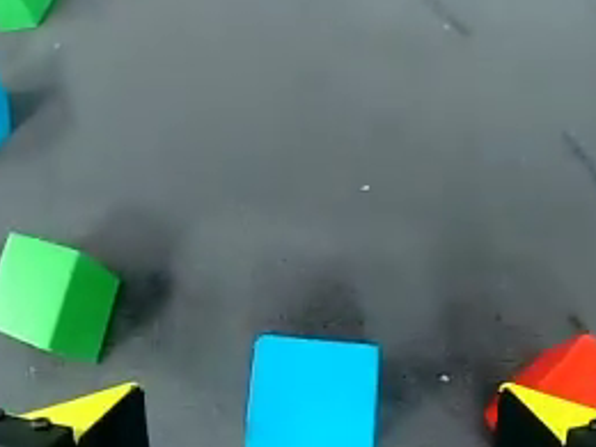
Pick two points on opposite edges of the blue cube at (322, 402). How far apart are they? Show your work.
True size ≈ 3.0 cm
Edges: (249, 395), (379, 408)
Size in pixels = √((379 − 249)² + (408 − 395)²) = 131 px
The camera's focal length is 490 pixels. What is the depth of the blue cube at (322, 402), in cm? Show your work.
Distance from the camera = focal length × true size ÷ size in pixels = 490 × 3.0 ÷ 131 = 11.2 cm
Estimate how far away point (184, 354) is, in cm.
13.9
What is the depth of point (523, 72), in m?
0.180
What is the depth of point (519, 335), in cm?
14.0
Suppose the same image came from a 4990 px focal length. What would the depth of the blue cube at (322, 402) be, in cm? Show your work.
Distance from the camera = focal length × true size ÷ size in pixels = 4990 × 3.0 ÷ 131 = 114.3 cm
